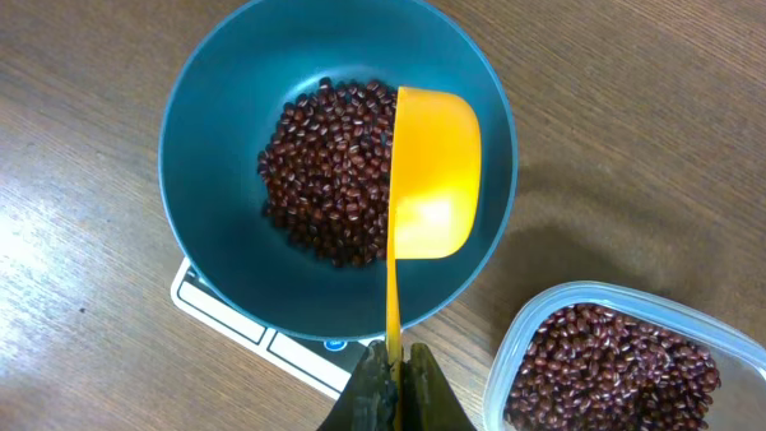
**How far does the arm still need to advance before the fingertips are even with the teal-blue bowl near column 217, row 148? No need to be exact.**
About 15 centimetres.

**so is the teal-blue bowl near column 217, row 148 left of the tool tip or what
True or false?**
True.

